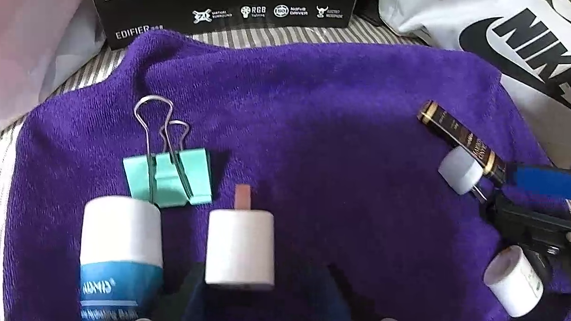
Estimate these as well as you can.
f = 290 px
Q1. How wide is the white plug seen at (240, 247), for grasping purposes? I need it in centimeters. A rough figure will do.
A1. 3 centimeters

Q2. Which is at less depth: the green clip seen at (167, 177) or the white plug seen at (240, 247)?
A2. The white plug

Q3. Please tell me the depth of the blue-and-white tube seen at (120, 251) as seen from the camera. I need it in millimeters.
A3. 96 millimeters

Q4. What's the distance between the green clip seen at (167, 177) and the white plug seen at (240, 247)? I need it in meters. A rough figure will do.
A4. 0.05 meters

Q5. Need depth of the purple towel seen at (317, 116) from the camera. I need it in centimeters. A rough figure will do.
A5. 17 centimeters

